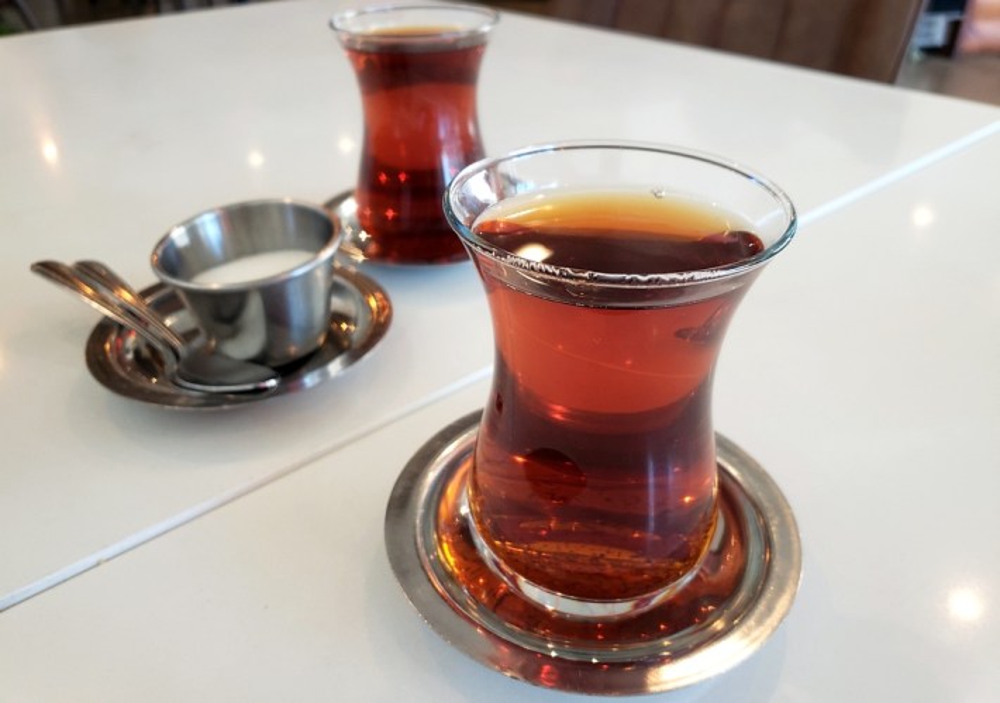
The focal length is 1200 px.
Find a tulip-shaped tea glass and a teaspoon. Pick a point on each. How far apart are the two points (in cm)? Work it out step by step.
Tulip-shaped tea glass: at (606, 362), depth: about 24.0 cm
Teaspoon: at (158, 331), depth: about 33.0 cm
Offset across the image: about 11.5 cm
Depth offset = 33.0 - 24.0 = 9.0 cm
Distance = sqrt(offset across the image^2 + depth offset^2) = sqrt(11.5^2 + 9.0^2) = 14.6 cm
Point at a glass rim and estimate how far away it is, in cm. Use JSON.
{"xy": [624, 278], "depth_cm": 21.8}
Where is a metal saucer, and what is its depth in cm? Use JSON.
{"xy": [585, 647], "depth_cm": 24.4}
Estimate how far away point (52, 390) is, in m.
0.33
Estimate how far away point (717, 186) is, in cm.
26.8
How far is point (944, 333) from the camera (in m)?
0.36
